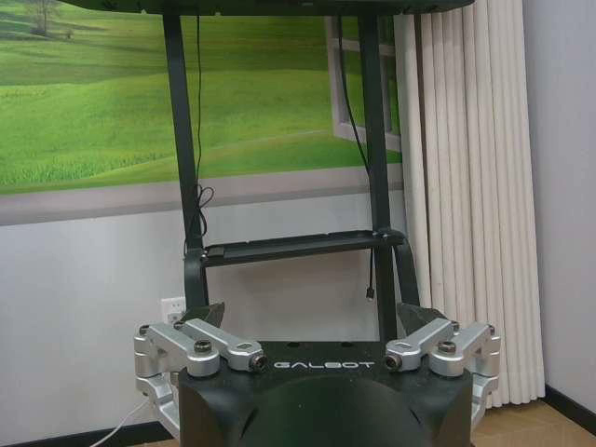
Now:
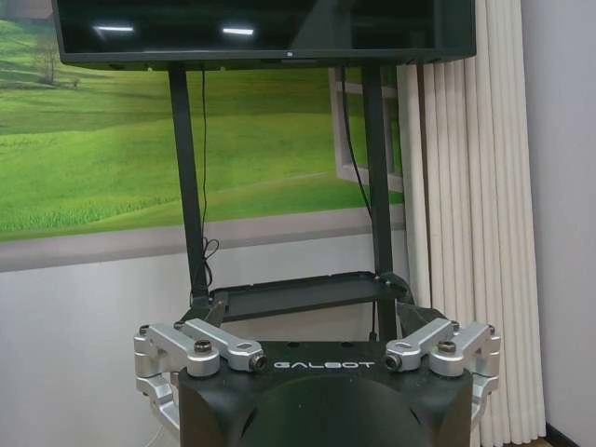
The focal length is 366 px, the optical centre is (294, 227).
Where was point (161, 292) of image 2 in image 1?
[156, 250]
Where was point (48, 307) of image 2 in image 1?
[41, 264]
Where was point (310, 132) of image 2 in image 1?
[307, 89]
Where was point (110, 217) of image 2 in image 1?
[104, 172]
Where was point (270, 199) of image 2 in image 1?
[266, 156]
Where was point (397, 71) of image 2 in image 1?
[394, 21]
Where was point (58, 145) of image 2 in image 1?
[51, 98]
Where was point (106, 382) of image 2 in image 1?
[100, 341]
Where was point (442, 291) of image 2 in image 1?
[441, 247]
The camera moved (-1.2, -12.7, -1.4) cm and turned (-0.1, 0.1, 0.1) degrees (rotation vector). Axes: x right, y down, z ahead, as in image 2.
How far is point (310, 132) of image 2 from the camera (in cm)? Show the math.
Same point in image 1: (307, 89)
Lens distortion: small
Corrected for the turn = (307, 89) rotated by (0.1, -0.1, -0.1) degrees = (306, 88)
Parallax in y = 88 - 132 = -44 px
Pixels from centre = 88 - 227 = -139 px
Depth = (focal length × move down - pixels from centre × move ahead) / parallax = (366 × (-12.7) - (-139) × (-1.4)) / (-44) = (-4648.2 - 194.6) / (-44) = -4842.8 / (-44) = 110.1 cm
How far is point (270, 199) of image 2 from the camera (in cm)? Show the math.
Same point in image 1: (266, 156)
Lens distortion: small
Corrected for the turn = (266, 156) rotated by (0.1, -0.1, -0.1) degrees = (265, 155)
Parallax in y = 155 - 199 = -44 px
Pixels from centre = 155 - 227 = -72 px
Depth = (focal length × move down - pixels from centre × move ahead) / parallax = (366 × (-12.7) - (-72) × (-1.4)) / (-44) = (-4648.2 - 100.8) / (-44) = -4749 / (-44) = 107.9 cm
